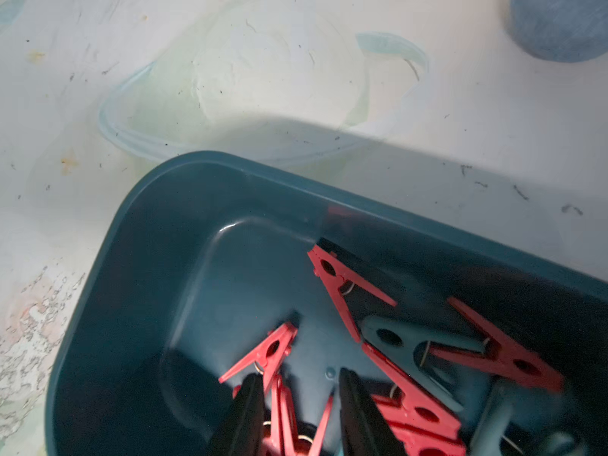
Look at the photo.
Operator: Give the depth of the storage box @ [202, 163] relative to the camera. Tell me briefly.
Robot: Measured from the camera, the storage box @ [202, 163] is 0.122 m away.
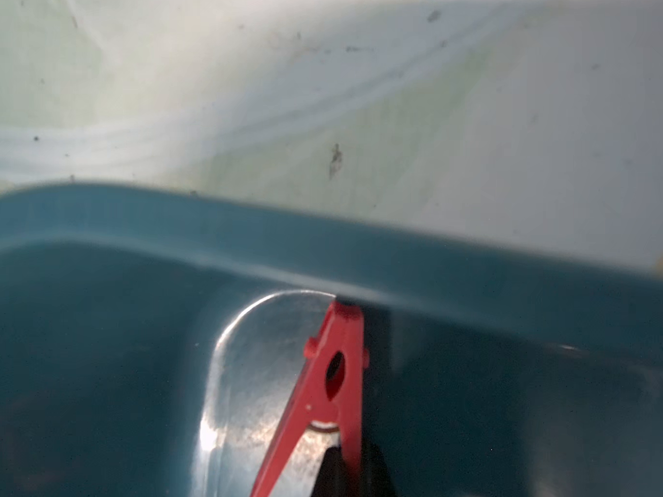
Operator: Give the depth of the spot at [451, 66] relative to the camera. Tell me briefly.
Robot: Measured from the camera, the spot at [451, 66] is 0.088 m away.
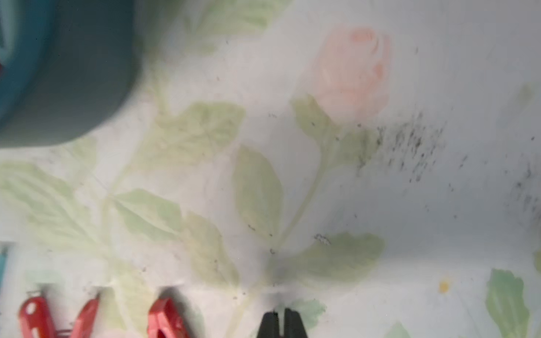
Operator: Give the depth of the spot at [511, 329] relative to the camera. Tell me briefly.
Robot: Measured from the camera, the spot at [511, 329] is 0.151 m away.
